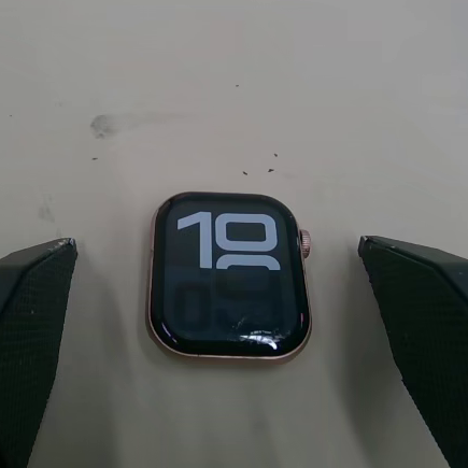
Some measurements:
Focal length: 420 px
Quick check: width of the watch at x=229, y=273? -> 3.5 centimeters
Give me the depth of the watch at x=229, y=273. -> 9.6 centimeters
